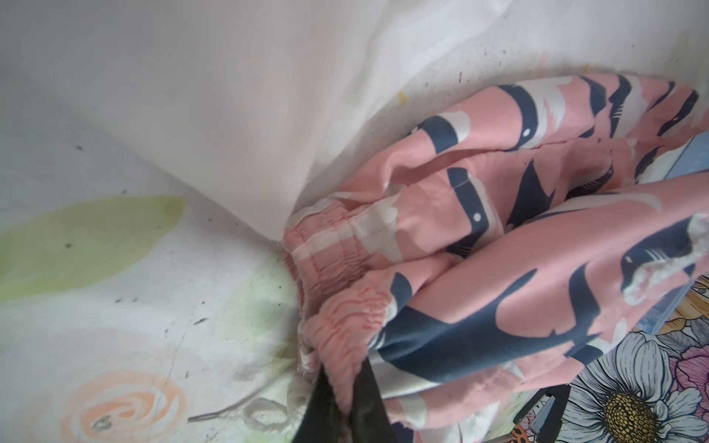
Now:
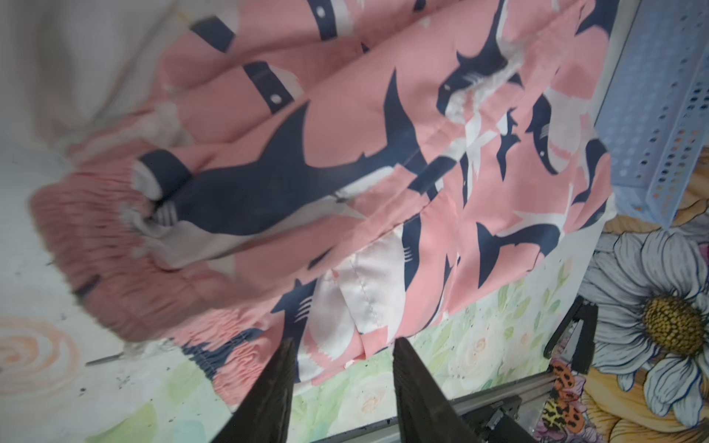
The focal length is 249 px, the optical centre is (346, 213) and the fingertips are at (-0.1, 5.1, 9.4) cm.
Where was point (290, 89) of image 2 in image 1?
[485, 207]
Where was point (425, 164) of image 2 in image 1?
[585, 336]
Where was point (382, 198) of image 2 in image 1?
[541, 359]
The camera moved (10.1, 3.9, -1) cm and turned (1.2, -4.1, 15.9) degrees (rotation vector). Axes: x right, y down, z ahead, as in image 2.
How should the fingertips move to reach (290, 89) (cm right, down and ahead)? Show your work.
In image 1: (485, 207)
Lens distortion: small
With the camera's turn undone = (485, 207) rotated by (-1.2, 4.1, -15.9) degrees = (502, 170)
Disparity in x = 502 - 290 = 212 px
Pixels from centre = 502 - 346 = 156 px
Depth = (focal length × move right - pixels from centre × move ahead) / disparity = (249 × 10.1 - 156 × (-1)) / 212 = (2514.9 - (-156)) / 212 = 2670.9 / 212 = 12.6 cm
Right of the camera ≈ -2.8 cm
Down from the camera ≈ -5.9 cm
From the fingertips = (right, down, depth) - fingertips = (-2.8, -5.9, 12.6) - (-0.1, 5.1, 9.4) = (-2.7, -11.0, 3.2) cm
Would the fingertips close on that exact spot? no
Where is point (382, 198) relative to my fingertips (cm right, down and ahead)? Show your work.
In image 1: (541, 359)
Lens distortion: small
With the camera's turn undone = (541, 359) rotated by (-1.2, 4.1, -15.9) degrees = (611, 310)
Disparity in x = 611 - 382 = 229 px
Pixels from centre = 611 - 346 = 265 px
Depth = (focal length × move right - pixels from centre × move ahead) / disparity = (249 × 10.1 - 265 × (-1)) / 229 = (2514.9 - (-265)) / 229 = 2779.9 / 229 = 12.1 cm
Right of the camera = (x - centre x) × depth / focal length = (382 - 346) × 12.1 / 249 = 1.7 cm
Down from the camera = (y - centre y) × depth / focal length = (198 - 213) × 12.1 / 249 = -0.7 cm
From the fingertips = (right, down, depth) - fingertips = (1.7, -0.7, 12.1) - (-0.1, 5.1, 9.4) = (1.8, -5.8, 2.7) cm
Would the fingertips close on that exact spot? no
